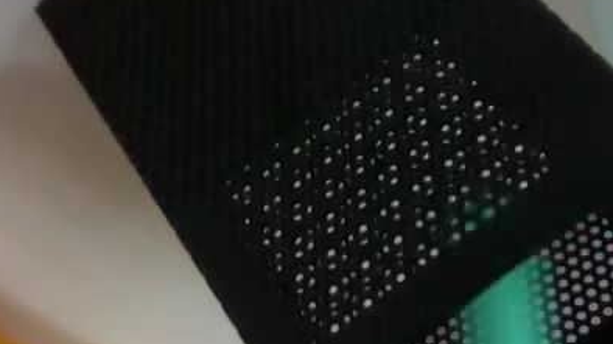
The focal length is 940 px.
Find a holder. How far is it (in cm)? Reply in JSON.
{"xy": [366, 187], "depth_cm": 15.0}
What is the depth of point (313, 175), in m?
0.154
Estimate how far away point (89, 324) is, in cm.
27.1
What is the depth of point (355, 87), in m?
0.158
